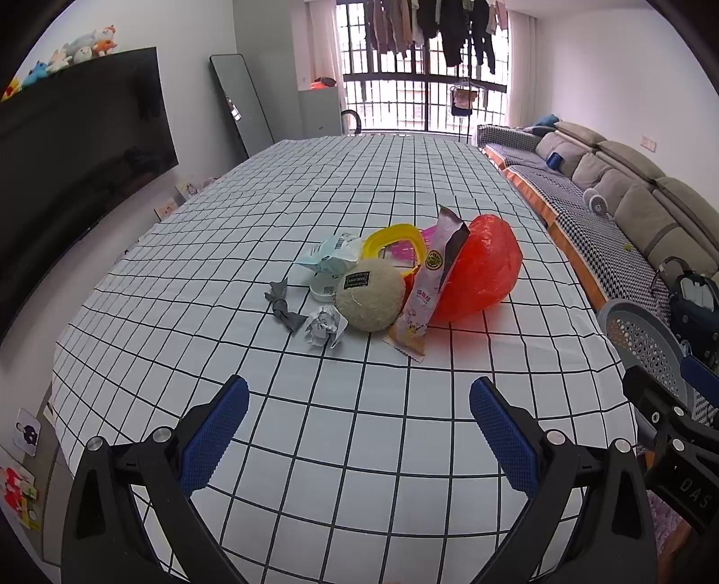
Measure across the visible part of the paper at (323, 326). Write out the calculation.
Real span ≈ 4.0 cm
Edges: (315, 345), (334, 306)
Apparent span = √((334 - 315)² + (345 - 306)²) = 43 px
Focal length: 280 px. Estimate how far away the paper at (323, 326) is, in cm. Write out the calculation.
Depth = focal length · real span / apparent span = 280 · 4.0 / 43 = 26.0 cm
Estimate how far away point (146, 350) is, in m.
0.255
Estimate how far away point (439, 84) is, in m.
2.840
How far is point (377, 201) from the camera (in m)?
0.475
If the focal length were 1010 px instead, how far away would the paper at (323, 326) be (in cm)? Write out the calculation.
Depth = focal length · real span / apparent span = 1010 · 4.0 / 43 = 94.0 cm
